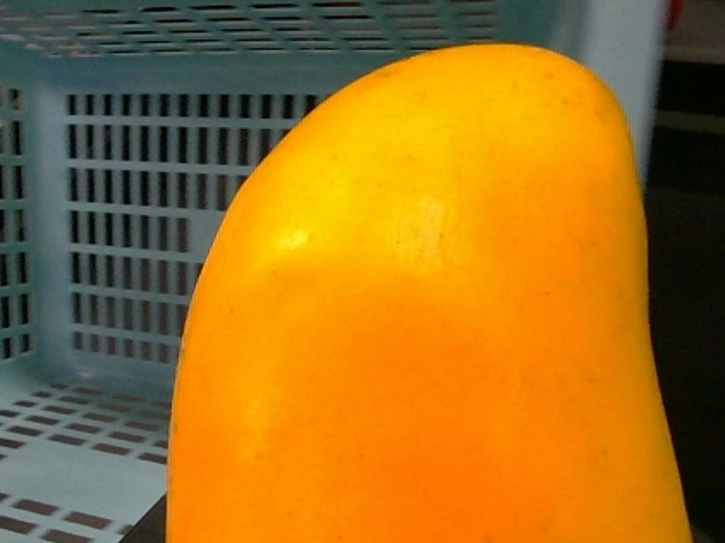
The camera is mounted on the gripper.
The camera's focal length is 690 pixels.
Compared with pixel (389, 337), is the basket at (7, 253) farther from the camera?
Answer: yes
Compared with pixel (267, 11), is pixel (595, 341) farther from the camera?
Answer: no
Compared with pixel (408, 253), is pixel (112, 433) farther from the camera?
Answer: yes
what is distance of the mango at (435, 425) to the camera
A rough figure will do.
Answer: about 0.06 m
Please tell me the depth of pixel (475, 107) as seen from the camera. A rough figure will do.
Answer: about 0.07 m
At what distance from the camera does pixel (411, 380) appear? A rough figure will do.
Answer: about 0.06 m
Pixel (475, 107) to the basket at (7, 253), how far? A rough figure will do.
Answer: about 0.41 m
